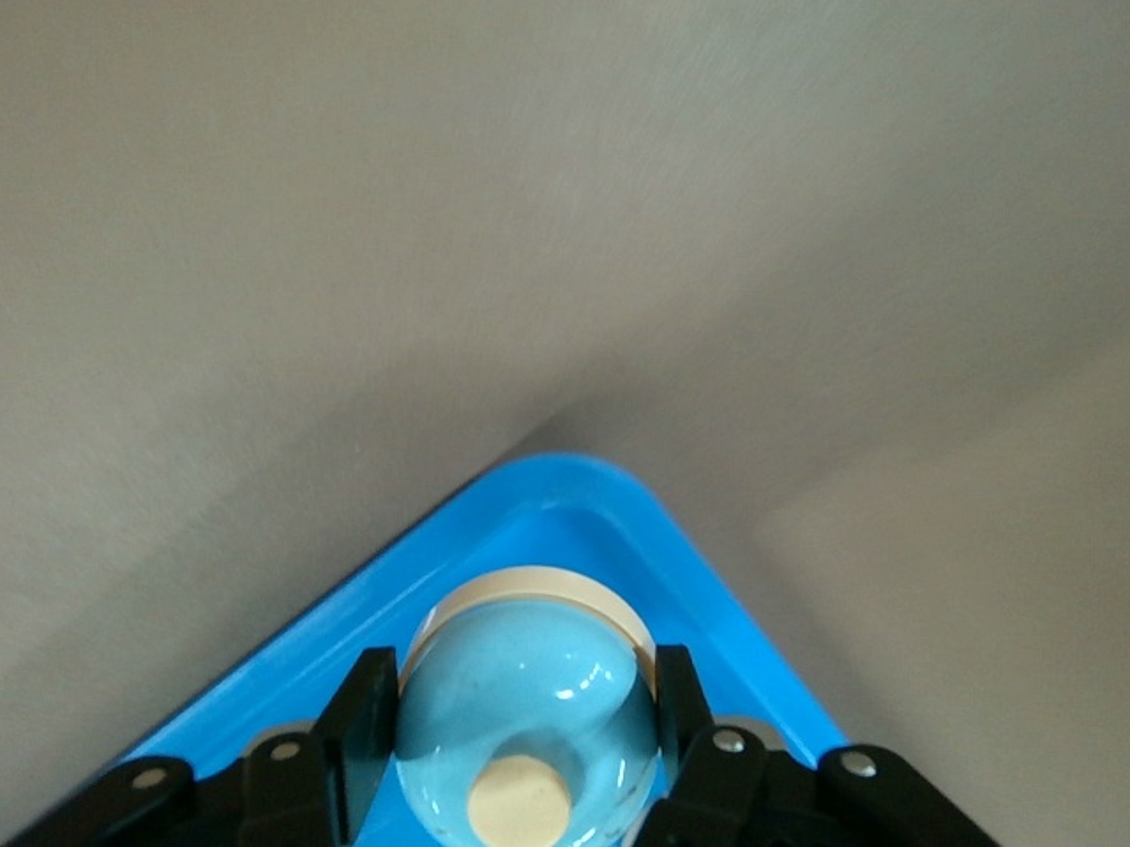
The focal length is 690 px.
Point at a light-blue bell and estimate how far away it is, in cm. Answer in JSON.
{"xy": [530, 713], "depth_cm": 13.3}
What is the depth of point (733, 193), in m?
0.213
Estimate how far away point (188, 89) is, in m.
0.195
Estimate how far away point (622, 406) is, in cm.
22.4
